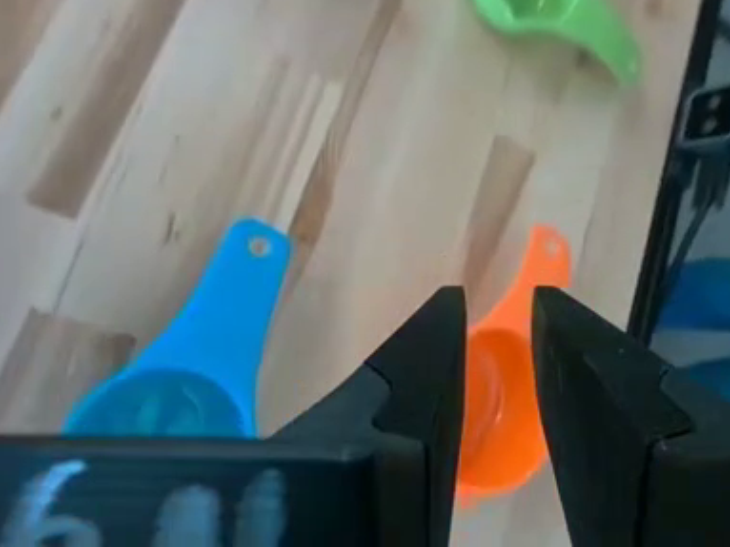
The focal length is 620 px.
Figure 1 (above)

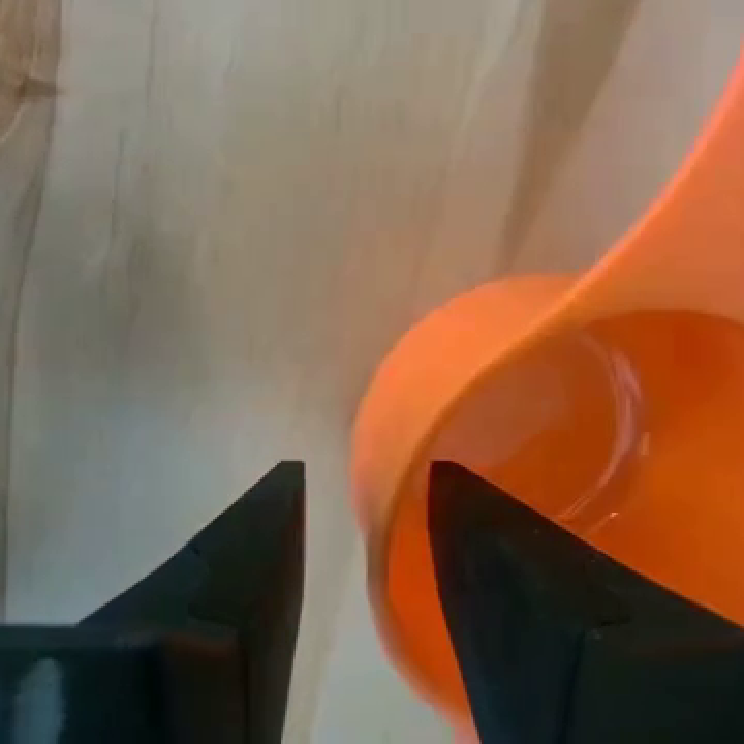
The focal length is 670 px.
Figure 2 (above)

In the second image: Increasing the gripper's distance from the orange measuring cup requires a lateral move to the left.
